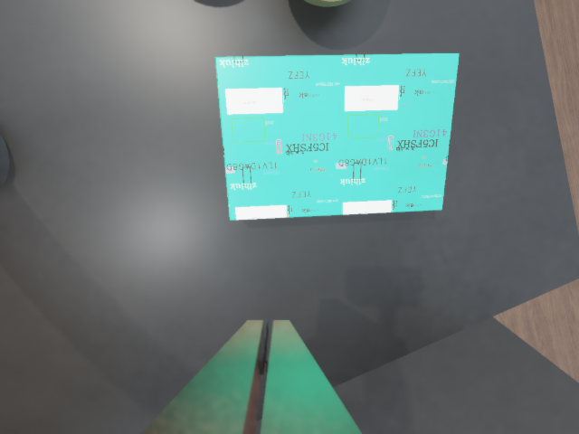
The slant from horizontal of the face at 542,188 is 0°.
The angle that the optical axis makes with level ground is 75°.
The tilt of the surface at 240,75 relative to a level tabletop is 0°.
